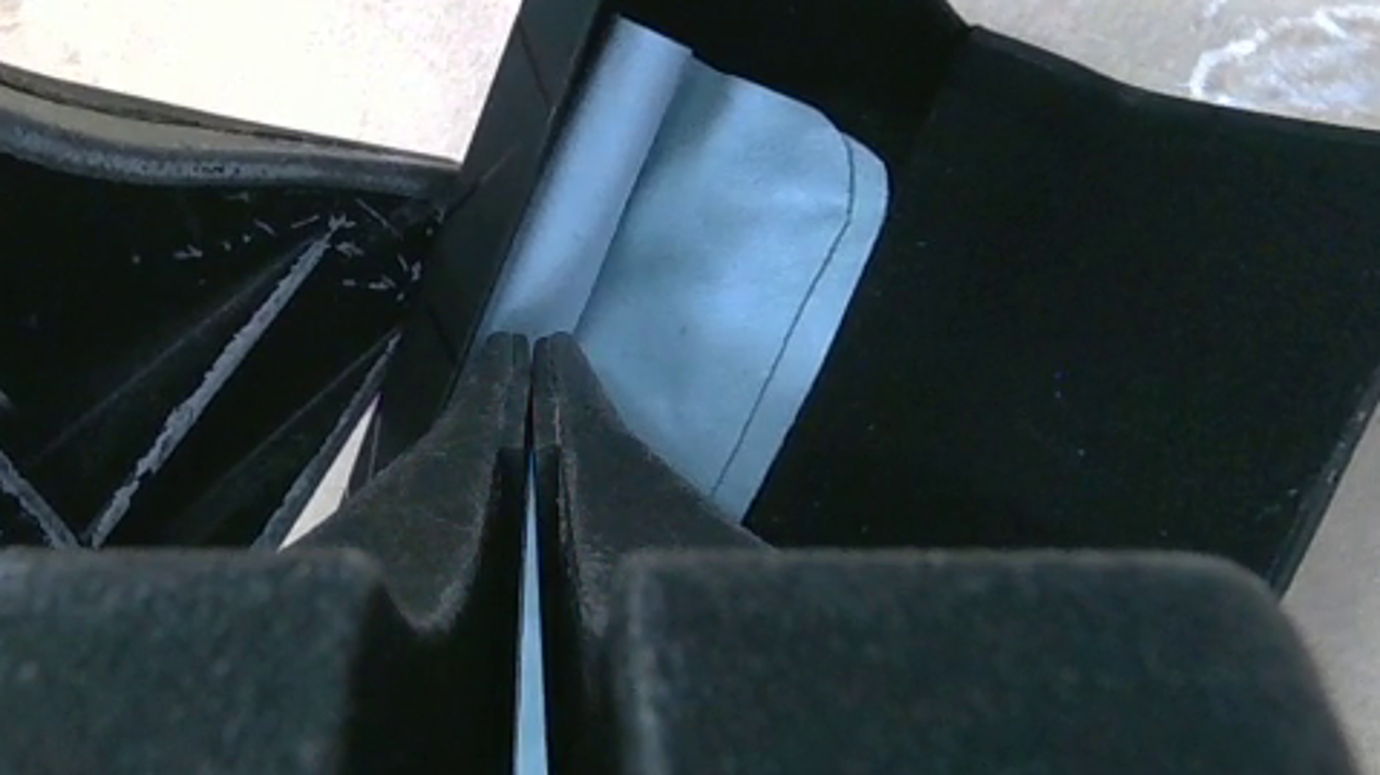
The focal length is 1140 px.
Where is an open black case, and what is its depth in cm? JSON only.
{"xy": [1099, 312], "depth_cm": 11.6}
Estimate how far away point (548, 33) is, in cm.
14.1
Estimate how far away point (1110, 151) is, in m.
0.119
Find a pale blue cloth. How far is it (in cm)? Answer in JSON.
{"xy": [710, 254], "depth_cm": 14.7}
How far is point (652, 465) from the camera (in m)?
0.100
